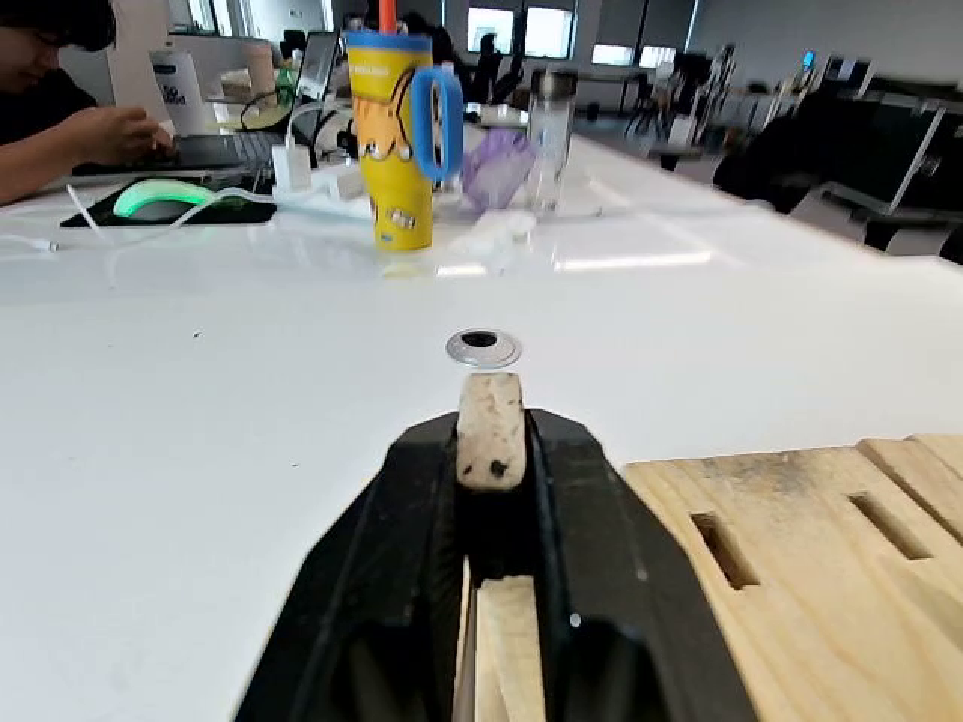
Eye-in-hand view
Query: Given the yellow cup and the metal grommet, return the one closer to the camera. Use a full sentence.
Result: Of the two, the yellow cup and the metal grommet, the one nearest the camera is the metal grommet.
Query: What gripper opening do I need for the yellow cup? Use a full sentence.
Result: Side to side, the width of the yellow cup is about 95 millimetres.
